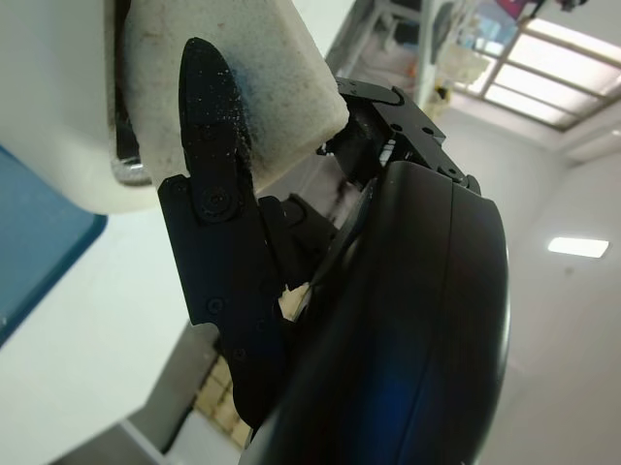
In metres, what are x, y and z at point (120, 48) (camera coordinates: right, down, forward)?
(-0.071, -0.071, 0.115)

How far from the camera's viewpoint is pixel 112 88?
115 mm

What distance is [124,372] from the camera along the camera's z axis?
1.782 feet

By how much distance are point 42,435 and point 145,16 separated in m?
0.615

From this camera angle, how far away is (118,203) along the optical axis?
0.478 feet

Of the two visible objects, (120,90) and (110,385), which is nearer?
(120,90)

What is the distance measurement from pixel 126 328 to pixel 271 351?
0.519 metres

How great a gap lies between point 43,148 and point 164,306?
488mm

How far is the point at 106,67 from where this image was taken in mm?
110

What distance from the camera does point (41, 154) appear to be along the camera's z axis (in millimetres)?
118

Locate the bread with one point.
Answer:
[252,77]

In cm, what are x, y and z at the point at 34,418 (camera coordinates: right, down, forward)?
(-37.9, 27.3, 39.9)

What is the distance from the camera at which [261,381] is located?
2.66 inches

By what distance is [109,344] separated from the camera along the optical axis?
465 millimetres

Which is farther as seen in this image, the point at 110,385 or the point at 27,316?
the point at 110,385

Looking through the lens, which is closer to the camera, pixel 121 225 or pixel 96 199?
pixel 96 199

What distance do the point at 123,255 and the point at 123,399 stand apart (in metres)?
0.385

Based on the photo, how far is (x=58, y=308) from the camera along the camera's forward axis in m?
0.349
